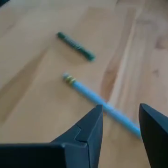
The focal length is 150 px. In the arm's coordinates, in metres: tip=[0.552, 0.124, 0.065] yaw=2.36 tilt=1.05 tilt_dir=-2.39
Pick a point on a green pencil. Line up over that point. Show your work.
Green pencil: at (74, 45)
Spot straight below the gripper: (111, 137)
Error right in the picture ≈ -0.051 m
Error up in the picture ≈ 0.128 m
Picture right, in the arm's axes = (cos(yaw), sin(yaw)) = (cos(2.36), sin(2.36)) = (-0.710, 0.704)
Picture up, in the arm's axes = (-sin(yaw), cos(yaw)) = (-0.704, -0.710)
Move = error right × picture right + error up × picture up = -0.051 × (-0.710, 0.704) + 0.128 × (-0.704, -0.710) = (-0.054, -0.127) m
New position = tip + move = (0.552, 0.124) + (-0.054, -0.127) = (0.498, -0.003) m
Length of the move = √((-0.054)² + (-0.127)²) = 0.138 m
Lined up before the move (within 0.02 m)? 0.138 ≥ 0.02, so no
